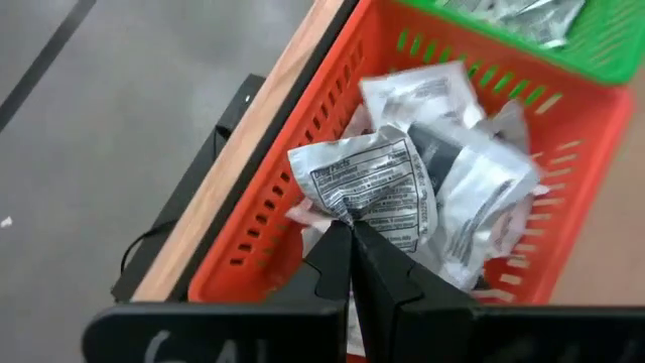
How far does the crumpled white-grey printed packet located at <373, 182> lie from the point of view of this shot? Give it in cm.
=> 9.9 centimeters
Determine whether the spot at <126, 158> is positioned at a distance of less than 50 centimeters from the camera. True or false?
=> False
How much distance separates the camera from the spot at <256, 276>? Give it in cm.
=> 15.0 centimeters
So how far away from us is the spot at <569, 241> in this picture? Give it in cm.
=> 11.2 centimeters
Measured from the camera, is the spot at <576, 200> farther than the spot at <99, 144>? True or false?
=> False
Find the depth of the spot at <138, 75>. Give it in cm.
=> 119.6 centimeters
